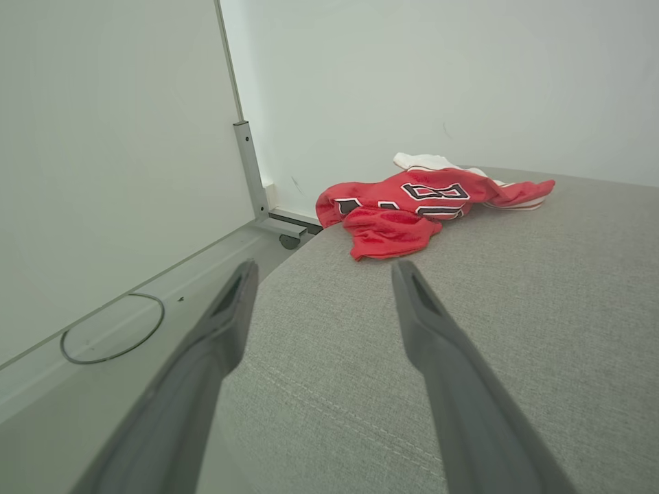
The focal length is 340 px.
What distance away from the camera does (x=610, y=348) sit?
0.23 m

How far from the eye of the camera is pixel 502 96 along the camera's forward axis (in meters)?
0.64

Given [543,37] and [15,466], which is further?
[543,37]

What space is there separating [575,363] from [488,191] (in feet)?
0.65

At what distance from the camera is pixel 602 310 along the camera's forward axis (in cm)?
25.4

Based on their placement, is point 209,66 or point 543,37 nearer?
point 543,37

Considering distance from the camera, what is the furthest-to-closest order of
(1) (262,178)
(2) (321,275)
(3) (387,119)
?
(1) (262,178) → (3) (387,119) → (2) (321,275)

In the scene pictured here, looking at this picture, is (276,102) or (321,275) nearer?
(321,275)

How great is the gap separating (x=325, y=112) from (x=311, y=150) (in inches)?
4.32

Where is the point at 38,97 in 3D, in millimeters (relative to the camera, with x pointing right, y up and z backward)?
(-502, 260, -549)

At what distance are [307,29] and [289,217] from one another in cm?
49.2

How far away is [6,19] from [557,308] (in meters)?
0.84

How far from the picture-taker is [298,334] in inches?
11.29

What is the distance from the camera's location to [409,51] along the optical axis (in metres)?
0.70

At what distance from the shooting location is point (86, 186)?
0.64m

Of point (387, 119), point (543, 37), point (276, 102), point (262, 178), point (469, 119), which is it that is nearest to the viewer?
point (543, 37)

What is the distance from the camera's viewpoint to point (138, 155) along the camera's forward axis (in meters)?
0.71

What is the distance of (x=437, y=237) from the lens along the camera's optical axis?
365 millimetres

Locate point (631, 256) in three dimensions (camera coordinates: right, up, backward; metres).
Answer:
(0.271, -0.009, -0.295)

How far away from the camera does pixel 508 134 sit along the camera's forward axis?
664 mm

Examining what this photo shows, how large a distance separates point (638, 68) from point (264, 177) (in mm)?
880

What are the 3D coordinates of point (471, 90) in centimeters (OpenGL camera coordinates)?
(27.8, 30.7, -66.7)

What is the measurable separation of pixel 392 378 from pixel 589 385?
0.13 metres
